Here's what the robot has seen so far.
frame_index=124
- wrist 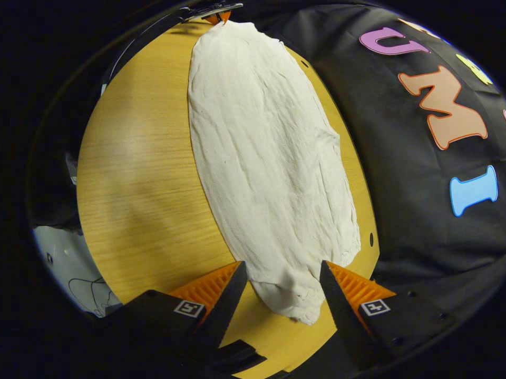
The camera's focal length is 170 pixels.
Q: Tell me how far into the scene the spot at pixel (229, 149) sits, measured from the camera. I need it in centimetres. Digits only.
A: 16
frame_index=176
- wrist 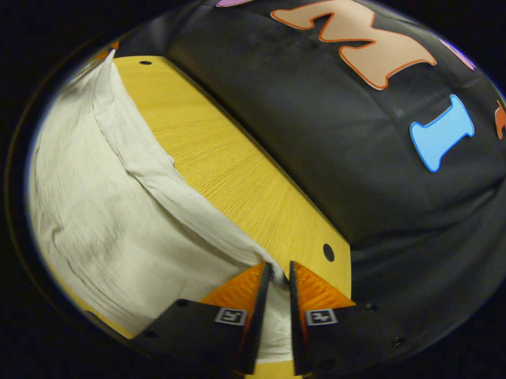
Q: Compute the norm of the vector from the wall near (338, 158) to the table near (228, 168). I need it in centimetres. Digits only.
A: 24
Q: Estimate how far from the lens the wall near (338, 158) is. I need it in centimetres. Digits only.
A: 33
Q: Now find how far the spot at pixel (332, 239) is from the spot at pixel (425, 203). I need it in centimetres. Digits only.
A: 33
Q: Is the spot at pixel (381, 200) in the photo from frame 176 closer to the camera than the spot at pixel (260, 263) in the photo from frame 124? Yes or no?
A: no
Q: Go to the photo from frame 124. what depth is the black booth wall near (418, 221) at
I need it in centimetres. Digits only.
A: 38
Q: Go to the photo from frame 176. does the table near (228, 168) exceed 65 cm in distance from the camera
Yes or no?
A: no
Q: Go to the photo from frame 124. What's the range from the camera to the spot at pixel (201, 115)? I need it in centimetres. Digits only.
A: 15
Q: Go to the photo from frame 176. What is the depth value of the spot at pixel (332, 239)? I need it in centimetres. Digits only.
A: 43
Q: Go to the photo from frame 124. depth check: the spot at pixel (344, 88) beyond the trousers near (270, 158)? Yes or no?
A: yes
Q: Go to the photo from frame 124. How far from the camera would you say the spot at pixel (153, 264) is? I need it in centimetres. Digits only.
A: 10
